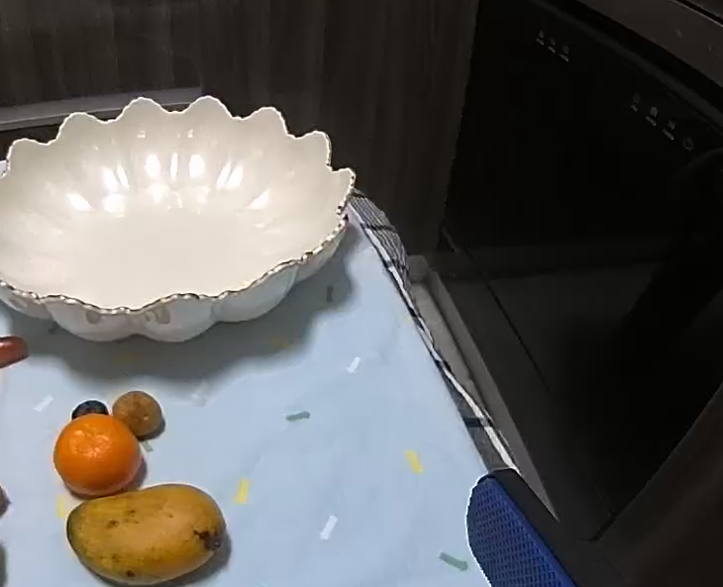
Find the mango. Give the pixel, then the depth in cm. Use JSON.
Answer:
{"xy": [148, 534], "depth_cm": 24.8}

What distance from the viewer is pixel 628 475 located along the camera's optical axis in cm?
62.7

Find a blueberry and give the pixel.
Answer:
(90, 409)

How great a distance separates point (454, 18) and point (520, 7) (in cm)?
16.2

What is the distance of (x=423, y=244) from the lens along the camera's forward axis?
1142mm

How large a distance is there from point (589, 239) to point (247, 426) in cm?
49.4

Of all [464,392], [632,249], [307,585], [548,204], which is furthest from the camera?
[548,204]

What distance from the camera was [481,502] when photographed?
11.0cm

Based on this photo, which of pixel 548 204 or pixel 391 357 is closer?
pixel 391 357

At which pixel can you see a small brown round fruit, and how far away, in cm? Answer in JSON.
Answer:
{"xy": [138, 413], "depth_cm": 31.7}

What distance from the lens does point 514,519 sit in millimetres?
96

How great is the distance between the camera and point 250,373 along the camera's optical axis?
0.372 m

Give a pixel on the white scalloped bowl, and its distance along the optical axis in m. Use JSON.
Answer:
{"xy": [157, 220], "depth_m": 0.485}

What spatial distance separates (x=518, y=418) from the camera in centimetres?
87.7

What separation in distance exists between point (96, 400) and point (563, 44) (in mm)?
624

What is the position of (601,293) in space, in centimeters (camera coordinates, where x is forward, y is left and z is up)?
(66.8, -27.9, 0.0)

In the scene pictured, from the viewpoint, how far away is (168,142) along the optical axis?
1.691 feet

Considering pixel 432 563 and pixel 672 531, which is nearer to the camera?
pixel 432 563

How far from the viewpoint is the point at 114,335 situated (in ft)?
1.129

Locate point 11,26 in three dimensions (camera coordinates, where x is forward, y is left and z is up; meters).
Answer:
(0.675, 0.457, 0.375)

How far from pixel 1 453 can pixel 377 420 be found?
0.729 ft
